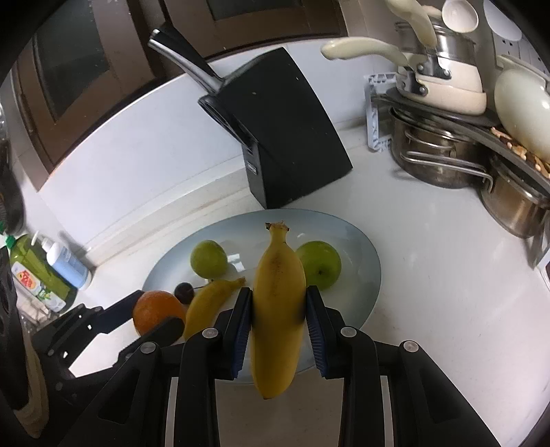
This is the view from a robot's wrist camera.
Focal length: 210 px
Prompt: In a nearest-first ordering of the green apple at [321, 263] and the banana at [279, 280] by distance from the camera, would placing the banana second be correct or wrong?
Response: Wrong

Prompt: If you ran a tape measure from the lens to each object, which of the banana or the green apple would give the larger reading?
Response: The green apple

